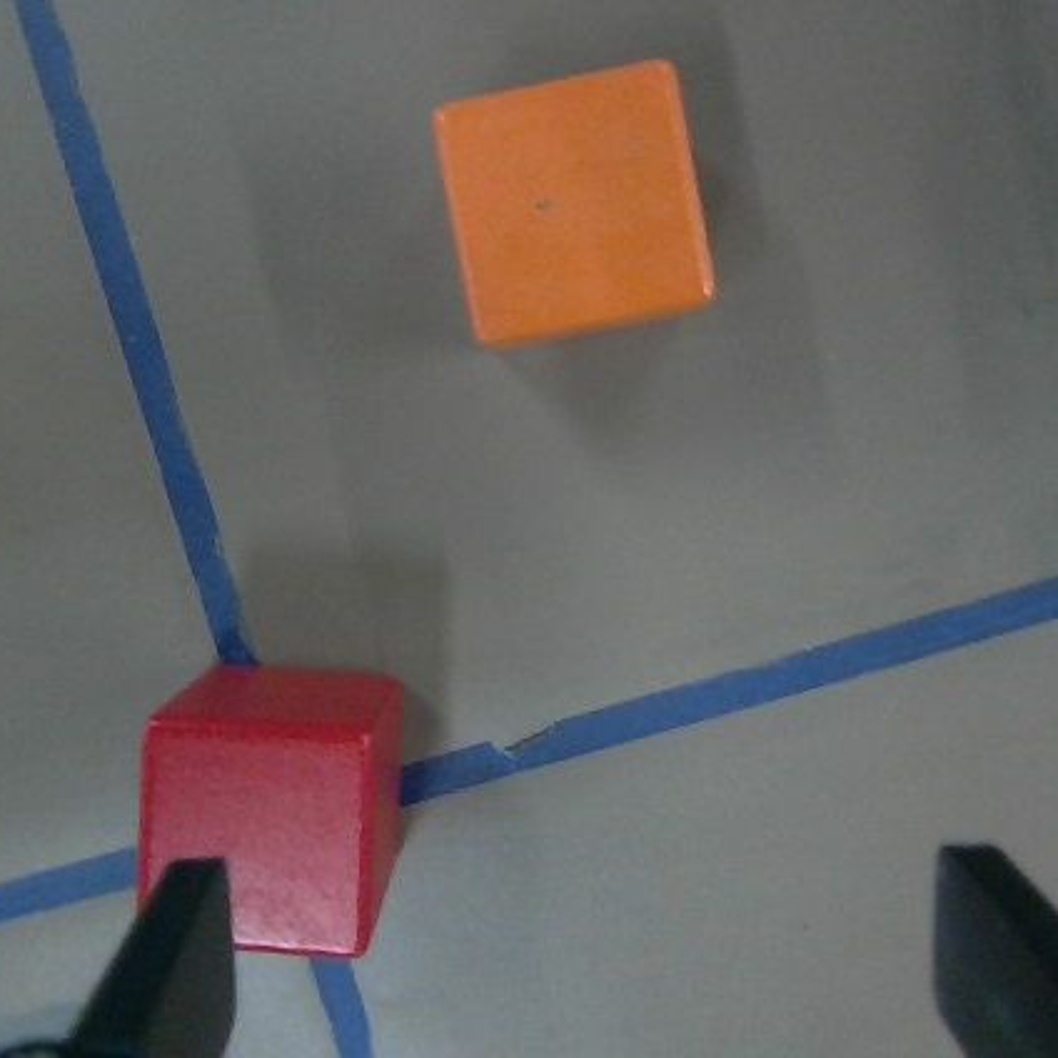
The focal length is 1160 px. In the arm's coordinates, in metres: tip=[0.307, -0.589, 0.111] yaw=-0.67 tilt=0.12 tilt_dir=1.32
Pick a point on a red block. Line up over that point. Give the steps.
Red block: pixel (270, 764)
Spot straight below the gripper: (568, 700)
Gap right in the image ~ -0.062 m
Gap up in the image ~ -0.003 m
Image right, in the arm's axes = (cos(yaw), sin(yaw)) = (cos(-0.67), sin(-0.67)) = (0.784, -0.621)
Image up, in the arm's axes = (-sin(yaw), cos(yaw)) = (0.621, 0.784)
Move = gap right * image right + gap up * image up = -0.062 * (0.784, -0.621) + (-0.003) * (0.621, 0.784) = (-0.050, 0.036) m
New position = tip + move = (0.307, -0.589) + (-0.050, 0.036) = (0.257, -0.553) m
Distance to move = sqrt((-0.050)**2 + 0.036**2) = 0.062 m
Lined up to begin with (within 0.02 m)? 0.062 >= 0.02, so no
